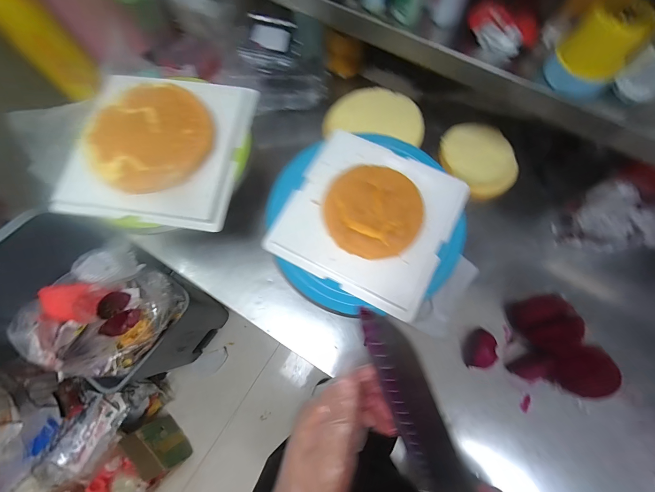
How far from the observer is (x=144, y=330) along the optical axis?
76.2 centimetres

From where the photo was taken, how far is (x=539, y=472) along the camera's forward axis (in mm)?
460

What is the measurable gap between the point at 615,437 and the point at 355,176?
23.37 inches

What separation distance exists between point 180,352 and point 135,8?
1050 millimetres

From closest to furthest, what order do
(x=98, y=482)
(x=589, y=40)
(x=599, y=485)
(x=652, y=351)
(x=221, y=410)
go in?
(x=589, y=40) → (x=599, y=485) → (x=652, y=351) → (x=98, y=482) → (x=221, y=410)

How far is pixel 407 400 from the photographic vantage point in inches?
8.44

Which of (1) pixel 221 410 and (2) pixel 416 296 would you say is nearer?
(2) pixel 416 296

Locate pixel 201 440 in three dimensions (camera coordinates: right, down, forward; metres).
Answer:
(-0.515, 0.798, 1.186)

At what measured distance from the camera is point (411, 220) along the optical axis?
0.405 metres

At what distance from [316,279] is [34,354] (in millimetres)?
700

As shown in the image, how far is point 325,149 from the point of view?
1.561ft

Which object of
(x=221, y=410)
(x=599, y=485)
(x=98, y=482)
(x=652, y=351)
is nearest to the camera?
(x=599, y=485)

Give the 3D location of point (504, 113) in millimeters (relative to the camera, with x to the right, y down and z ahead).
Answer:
(356, -267, 581)

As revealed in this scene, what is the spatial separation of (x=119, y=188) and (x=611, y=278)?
0.920 meters

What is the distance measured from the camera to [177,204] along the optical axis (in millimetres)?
436

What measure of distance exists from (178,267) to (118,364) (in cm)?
47.5

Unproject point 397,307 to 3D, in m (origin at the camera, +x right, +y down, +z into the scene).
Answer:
(0.095, 0.084, 0.395)

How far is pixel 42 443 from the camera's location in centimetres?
80.9

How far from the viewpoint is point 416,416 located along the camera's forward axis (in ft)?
0.715

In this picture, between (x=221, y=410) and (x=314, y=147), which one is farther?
(x=221, y=410)

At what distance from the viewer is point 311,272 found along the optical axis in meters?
0.417

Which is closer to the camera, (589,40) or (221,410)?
(589,40)

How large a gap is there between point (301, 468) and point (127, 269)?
2.542 ft
